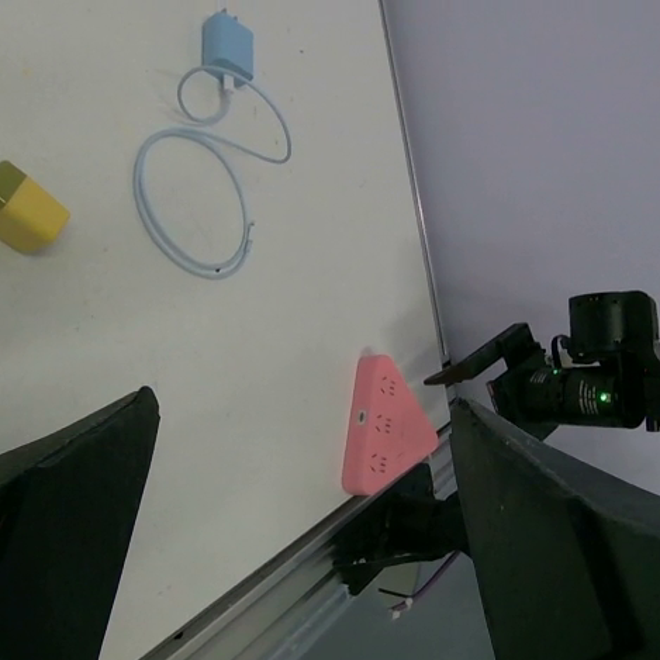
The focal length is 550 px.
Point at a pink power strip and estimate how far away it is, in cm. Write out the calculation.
Location: (390, 429)
Edge pixels: (386, 485), (400, 374)
Size in pixels = sqrt((400 - 386)^2 + (485 - 374)^2) = 112 px
Physical size ≈ 12.3 cm
Depth = focal length * physical size / size in pixels = 550 * 12.3 / 112 = 60.4 cm
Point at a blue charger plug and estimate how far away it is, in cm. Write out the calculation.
Location: (228, 42)
Edge pixels: (203, 48), (252, 48)
Size in pixels = 252 - 203 = 49 px
Physical size ≈ 4.3 cm
Depth = focal length * physical size / size in pixels = 550 * 4.3 / 49 = 48.3 cm
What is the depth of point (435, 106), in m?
0.784
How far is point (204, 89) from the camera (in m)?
0.470
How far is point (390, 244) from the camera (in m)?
0.697
